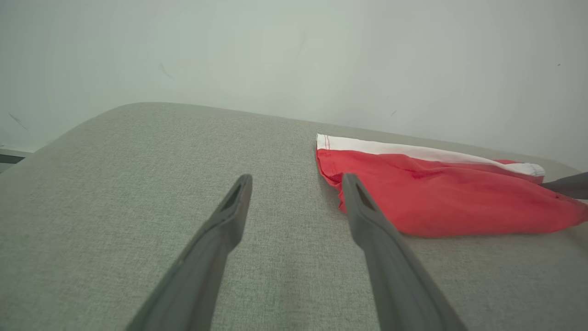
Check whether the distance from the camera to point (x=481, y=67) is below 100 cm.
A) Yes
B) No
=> A) Yes
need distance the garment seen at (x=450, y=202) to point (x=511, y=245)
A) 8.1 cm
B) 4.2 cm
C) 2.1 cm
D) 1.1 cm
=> A) 8.1 cm
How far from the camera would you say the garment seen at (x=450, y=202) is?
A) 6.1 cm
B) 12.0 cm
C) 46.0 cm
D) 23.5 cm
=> D) 23.5 cm
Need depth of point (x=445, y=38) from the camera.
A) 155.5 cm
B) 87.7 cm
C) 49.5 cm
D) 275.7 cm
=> C) 49.5 cm
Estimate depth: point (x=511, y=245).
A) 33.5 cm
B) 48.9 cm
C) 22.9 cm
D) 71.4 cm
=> C) 22.9 cm
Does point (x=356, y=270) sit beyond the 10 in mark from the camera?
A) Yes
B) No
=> B) No
